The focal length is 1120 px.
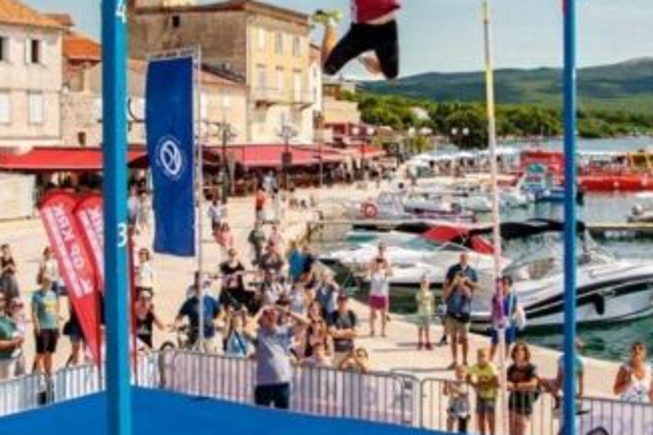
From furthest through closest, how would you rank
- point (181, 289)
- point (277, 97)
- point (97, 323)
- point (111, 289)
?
point (277, 97)
point (181, 289)
point (97, 323)
point (111, 289)

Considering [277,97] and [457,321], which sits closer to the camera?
[457,321]

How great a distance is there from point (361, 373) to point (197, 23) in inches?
2421

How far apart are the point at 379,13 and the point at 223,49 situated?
6451 cm

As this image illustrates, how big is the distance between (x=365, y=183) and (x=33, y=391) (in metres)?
60.6

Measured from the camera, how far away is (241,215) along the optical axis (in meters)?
49.1

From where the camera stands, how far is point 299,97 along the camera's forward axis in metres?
71.9

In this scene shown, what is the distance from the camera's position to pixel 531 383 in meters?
12.9

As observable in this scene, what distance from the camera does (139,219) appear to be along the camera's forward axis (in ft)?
125

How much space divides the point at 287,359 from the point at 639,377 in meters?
4.21

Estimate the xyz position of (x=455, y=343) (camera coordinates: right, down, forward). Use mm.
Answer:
(2196, 2138, 19041)

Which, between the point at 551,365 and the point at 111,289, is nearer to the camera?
the point at 111,289

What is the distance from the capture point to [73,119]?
5792cm

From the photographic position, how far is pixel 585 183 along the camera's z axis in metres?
77.6

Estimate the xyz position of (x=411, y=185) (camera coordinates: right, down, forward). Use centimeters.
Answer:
(556, -210, 7285)

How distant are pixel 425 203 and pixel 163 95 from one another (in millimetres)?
40725

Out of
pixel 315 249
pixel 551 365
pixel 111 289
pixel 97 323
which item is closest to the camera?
pixel 111 289

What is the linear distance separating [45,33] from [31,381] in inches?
1692

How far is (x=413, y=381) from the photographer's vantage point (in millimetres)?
13436

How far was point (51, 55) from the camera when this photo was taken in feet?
179

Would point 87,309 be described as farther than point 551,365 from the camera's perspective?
No

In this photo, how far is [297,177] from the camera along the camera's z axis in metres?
69.4

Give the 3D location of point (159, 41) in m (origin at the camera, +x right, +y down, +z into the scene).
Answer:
(-10.96, -11.58, 73.48)
